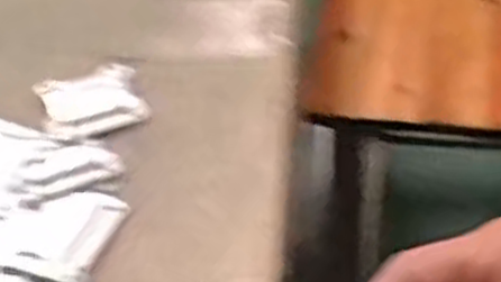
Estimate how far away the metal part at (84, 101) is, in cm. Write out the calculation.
Opposite edges: (44, 129), (145, 101)
Physical span ≈ 6.2 cm
Span in the image = √((145 − 44)² + (129 − 101)²) = 105 px
Focal length ≈ 900 px
Distance = focal length × physical span ÷ span in the image = 900 × 6.2 ÷ 105 = 53.1 cm
